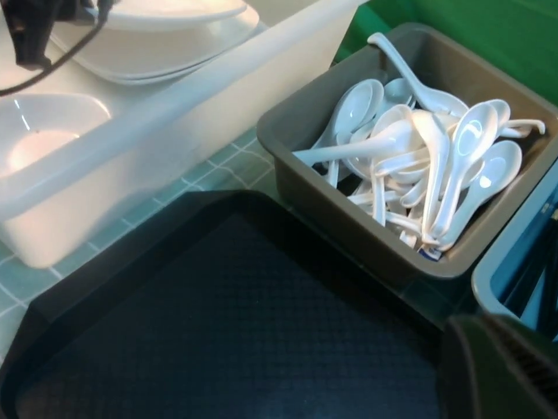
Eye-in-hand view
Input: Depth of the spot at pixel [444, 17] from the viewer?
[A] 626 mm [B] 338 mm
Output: A
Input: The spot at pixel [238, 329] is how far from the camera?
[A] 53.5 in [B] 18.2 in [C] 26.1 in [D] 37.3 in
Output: B
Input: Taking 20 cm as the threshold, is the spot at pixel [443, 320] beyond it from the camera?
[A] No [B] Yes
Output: B
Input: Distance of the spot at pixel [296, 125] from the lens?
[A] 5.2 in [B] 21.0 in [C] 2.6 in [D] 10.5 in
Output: B
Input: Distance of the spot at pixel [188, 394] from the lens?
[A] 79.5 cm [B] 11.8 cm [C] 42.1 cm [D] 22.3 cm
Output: C
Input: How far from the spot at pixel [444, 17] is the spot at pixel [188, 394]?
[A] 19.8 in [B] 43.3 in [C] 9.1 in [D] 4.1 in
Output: A
